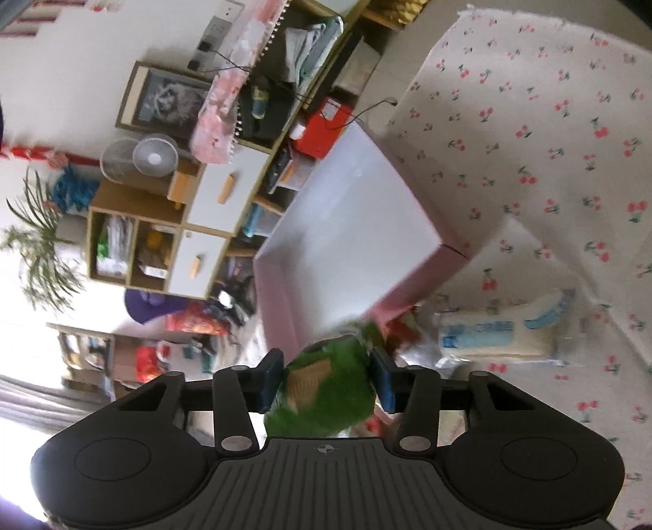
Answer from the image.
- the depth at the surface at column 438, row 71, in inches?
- The surface at column 438, row 71 is at a depth of 10.1 inches.
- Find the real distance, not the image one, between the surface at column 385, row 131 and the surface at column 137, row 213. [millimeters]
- The real-world distance between the surface at column 385, row 131 and the surface at column 137, row 213 is approximately 1008 millimeters.
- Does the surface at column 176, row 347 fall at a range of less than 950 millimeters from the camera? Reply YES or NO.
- NO.
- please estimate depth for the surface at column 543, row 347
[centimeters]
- Measured from the camera, the surface at column 543, row 347 is 14.8 centimeters away.
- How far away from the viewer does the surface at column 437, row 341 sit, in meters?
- The surface at column 437, row 341 is at a depth of 0.215 meters.
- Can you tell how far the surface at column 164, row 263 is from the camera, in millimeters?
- Along the camera's viewing axis, the surface at column 164, row 263 is 1207 millimeters out.
